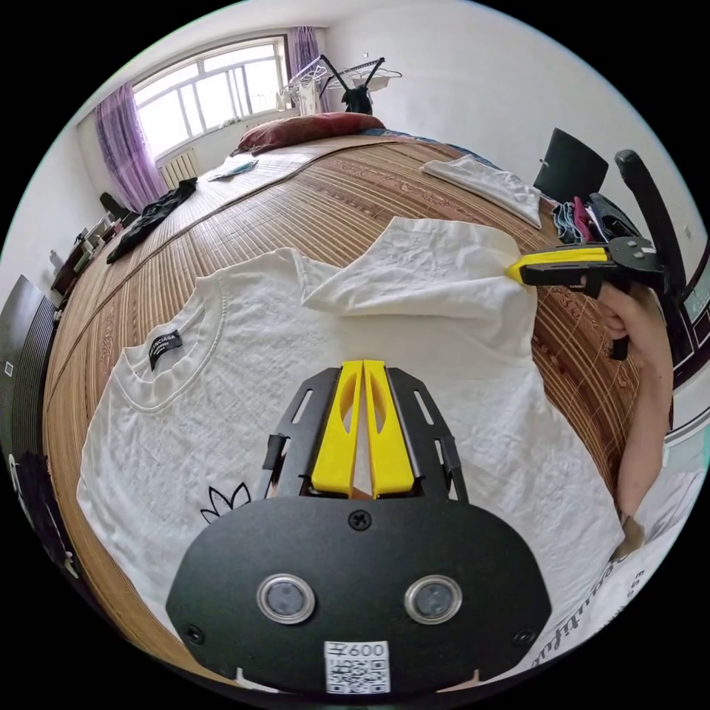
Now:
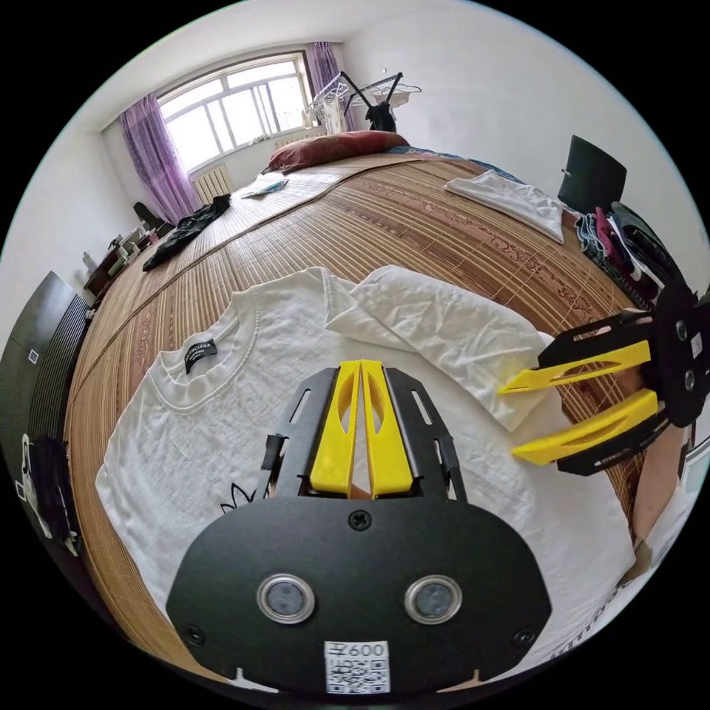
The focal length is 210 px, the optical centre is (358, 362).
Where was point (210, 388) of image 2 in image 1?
[177, 384]
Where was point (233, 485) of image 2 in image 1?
[210, 489]
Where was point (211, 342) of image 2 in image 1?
[175, 333]
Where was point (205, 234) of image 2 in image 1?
[169, 219]
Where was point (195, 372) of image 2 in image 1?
[160, 367]
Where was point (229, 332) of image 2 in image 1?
[194, 321]
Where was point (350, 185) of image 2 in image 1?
[323, 164]
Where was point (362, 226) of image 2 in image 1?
[335, 206]
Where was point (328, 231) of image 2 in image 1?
[298, 211]
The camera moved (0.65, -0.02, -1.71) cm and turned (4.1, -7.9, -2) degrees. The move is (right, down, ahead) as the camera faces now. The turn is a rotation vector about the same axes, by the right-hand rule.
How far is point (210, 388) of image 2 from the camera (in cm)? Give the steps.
Same point in image 1: (177, 384)
Lens distortion: too large to triangulate
Depth by eye ≈ 27.7 cm
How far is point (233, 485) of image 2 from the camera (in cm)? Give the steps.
Same point in image 1: (210, 489)
Lens distortion: too large to triangulate
Depth by eye ≈ 20.8 cm
